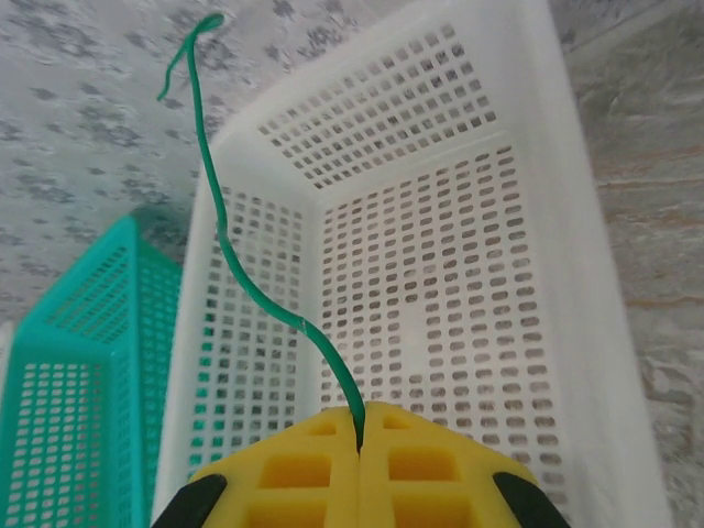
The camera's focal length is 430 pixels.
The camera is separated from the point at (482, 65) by 26.6 centimetres.
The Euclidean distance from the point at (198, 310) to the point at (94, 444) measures 31.3 centimetres.
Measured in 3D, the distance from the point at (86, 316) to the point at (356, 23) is 44.0 centimetres.
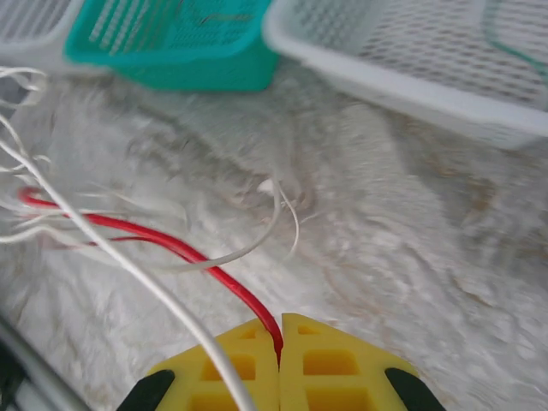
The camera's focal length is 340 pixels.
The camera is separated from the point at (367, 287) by 29.2 centimetres.
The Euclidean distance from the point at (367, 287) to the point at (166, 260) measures 21.8 centimetres.
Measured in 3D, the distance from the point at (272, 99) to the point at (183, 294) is 24.2 centimetres.
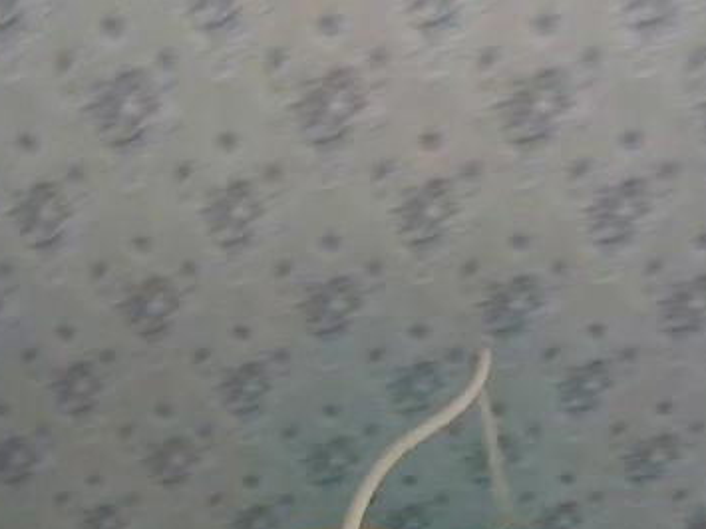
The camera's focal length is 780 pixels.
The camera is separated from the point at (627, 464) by 56.9 centimetres.
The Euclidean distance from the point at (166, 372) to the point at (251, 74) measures 21.1 centimetres.
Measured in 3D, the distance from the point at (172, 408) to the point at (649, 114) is 35.8 centimetres.
